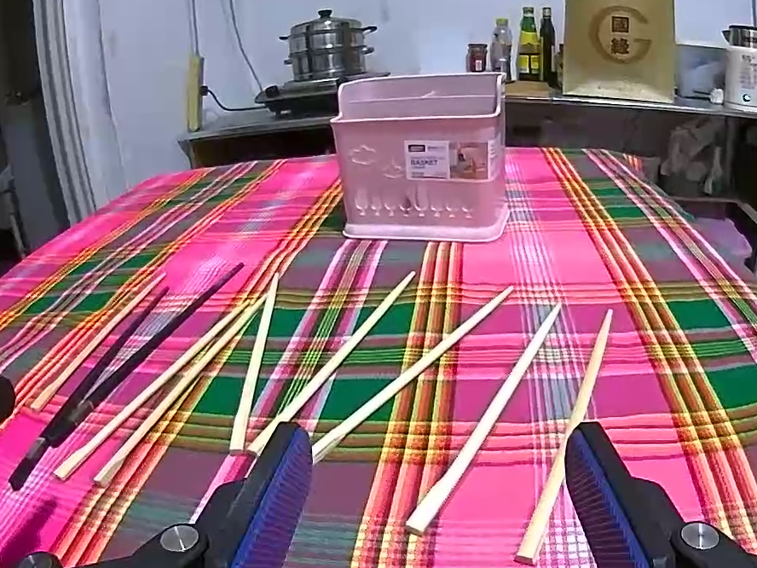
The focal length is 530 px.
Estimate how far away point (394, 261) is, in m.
0.42
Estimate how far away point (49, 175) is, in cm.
149.5
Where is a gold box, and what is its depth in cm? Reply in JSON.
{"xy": [620, 27], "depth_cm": 113.0}
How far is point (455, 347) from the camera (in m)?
0.31
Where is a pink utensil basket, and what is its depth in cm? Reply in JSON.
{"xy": [421, 143], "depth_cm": 42.3}
